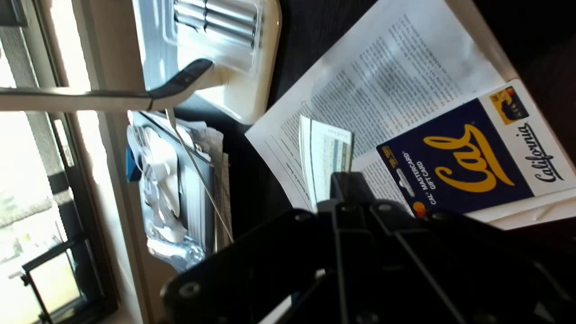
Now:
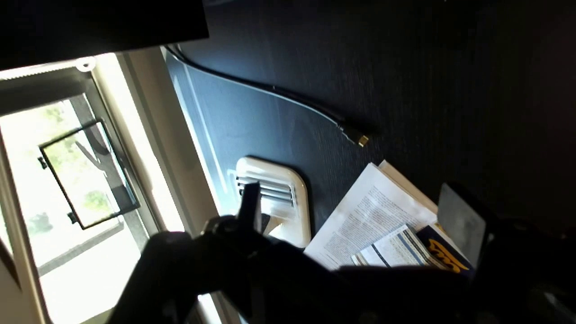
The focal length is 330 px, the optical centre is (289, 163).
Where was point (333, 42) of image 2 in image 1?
out of view
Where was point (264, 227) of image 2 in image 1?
[199, 77]
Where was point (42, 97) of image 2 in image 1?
out of view
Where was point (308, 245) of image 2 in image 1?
[258, 122]
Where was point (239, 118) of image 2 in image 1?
out of view
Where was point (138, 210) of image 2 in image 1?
[24, 32]
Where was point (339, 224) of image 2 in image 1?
[318, 88]
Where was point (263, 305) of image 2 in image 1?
on the gripper
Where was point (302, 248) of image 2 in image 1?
[247, 125]
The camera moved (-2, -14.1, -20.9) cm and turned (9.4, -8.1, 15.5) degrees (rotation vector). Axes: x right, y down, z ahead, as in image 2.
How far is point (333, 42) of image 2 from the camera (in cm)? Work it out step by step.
Match in image 1: out of view, so can't triangulate
Depth by eye ≈ 44.5 cm
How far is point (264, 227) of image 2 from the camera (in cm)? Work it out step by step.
Match in image 1: (199, 77)
Lens distortion: small
Corrected for the turn = (199, 77) rotated by (-9.4, 8.1, -15.5) degrees = (237, 153)
Disparity in y = 153 − 227 = -74 px
Pixels from centre = 153 − 163 = -10 px
Depth = (focal length × move down − pixels from centre × move ahead) / disparity = (330 × (-14.1) − (-10) × (-20.9)) / (-74) = (-4653 − 209) / (-74) = -4862 / (-74) = 65.7 cm
